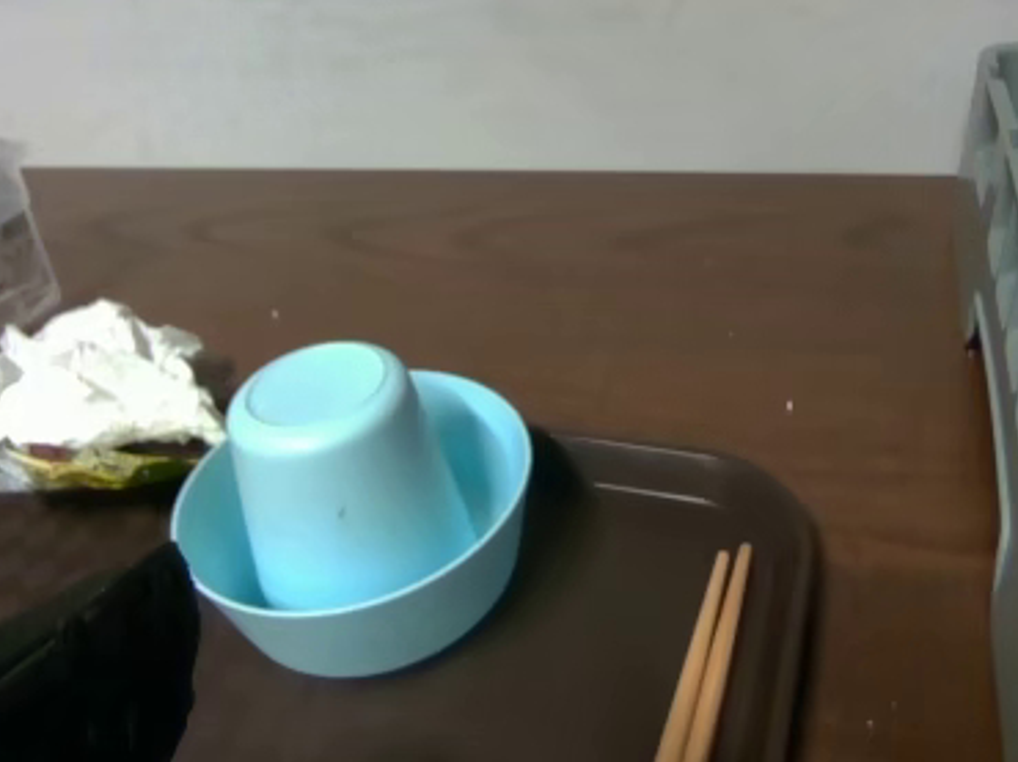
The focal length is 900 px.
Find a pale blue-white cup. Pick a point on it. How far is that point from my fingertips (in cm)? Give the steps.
Where the fingertips would meet: pixel (606, 618), depth: about 9.5 cm
Pale blue-white cup: pixel (356, 515), depth: about 26.6 cm
Ahead = object depth - fingertip depth = 26.6 - 9.5 = 17.1 cm
Right of the fingertips: about -7.5 cm
Down from the fingertips: about 3.2 cm
Distance = sqrt(ahead^2 + right^2 + down^2) = sqrt(17.1^2 + (-7.5)^2 + 3.2^2) = 18.9 cm
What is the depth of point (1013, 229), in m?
0.335
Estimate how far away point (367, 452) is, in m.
0.262
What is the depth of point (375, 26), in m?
0.624
